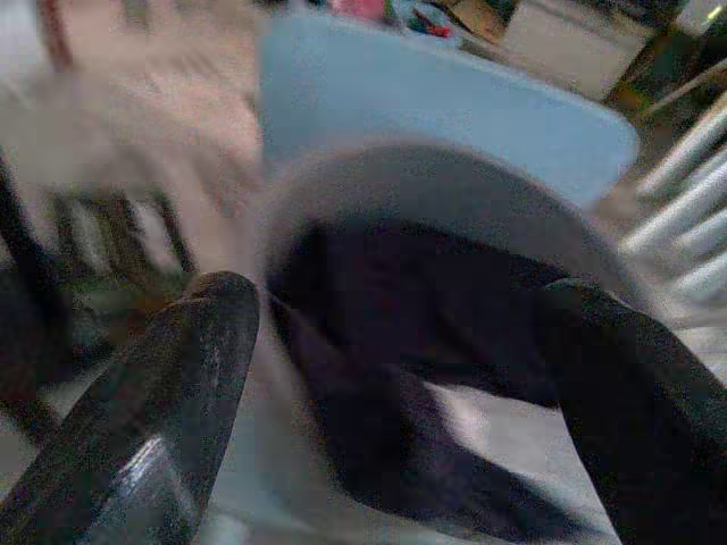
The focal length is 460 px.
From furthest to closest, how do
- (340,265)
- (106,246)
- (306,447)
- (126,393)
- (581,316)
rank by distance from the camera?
(106,246), (340,265), (306,447), (581,316), (126,393)

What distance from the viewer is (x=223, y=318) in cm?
8.1

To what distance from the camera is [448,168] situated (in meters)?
0.418

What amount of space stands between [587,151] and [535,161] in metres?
0.050

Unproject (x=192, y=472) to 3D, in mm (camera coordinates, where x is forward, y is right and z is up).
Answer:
(66, -25, -29)

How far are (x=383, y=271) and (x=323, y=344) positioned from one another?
0.518ft

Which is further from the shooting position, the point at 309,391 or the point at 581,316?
the point at 309,391

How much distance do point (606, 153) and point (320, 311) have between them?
0.325m

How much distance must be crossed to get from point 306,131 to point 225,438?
392mm

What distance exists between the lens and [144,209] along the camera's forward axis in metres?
0.842

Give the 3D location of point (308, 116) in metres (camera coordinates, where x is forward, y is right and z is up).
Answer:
(0.429, -0.054, 0.141)

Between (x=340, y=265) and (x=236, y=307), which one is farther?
(x=340, y=265)

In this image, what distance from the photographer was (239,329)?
3.46 inches

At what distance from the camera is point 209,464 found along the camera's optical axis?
73mm

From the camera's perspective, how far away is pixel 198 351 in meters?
0.069

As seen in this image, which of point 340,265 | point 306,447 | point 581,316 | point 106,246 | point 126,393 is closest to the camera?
point 126,393

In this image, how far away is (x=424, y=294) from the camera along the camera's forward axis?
1.263 ft

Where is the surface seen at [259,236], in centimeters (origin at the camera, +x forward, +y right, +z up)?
(28.1, -6.5, 2.0)

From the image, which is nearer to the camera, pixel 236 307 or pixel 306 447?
pixel 236 307

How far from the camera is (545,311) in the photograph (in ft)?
0.325

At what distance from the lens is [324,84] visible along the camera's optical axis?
40.9 cm

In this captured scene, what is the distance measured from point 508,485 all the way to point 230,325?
6.28 inches

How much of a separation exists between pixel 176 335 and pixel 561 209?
0.397 meters
